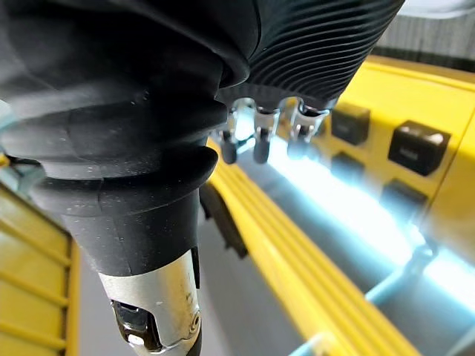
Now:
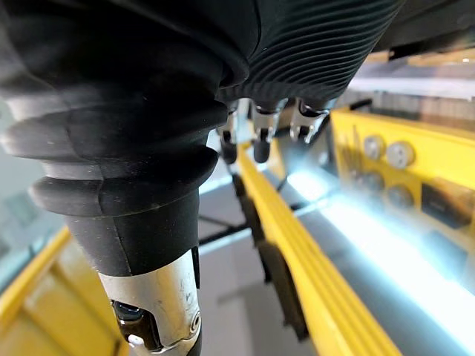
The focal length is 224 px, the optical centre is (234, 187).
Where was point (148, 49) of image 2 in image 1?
on the gripper
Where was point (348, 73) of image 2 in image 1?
on the gripper
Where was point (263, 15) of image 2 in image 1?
on the gripper
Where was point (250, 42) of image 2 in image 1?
on the gripper
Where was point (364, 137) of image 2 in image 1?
hidden
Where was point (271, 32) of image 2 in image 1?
on the gripper
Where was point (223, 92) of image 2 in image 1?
on the gripper
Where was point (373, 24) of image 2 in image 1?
on the gripper
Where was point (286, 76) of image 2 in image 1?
on the gripper
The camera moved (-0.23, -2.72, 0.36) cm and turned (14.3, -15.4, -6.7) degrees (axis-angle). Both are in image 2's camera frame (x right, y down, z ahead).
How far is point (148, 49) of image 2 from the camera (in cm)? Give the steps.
In image 1: it moves with the camera, so can't triangulate
Estimated depth ≈ 4.8 cm
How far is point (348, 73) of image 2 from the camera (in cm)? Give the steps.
In image 1: it moves with the camera, so can't triangulate
Estimated depth ≈ 9.3 cm
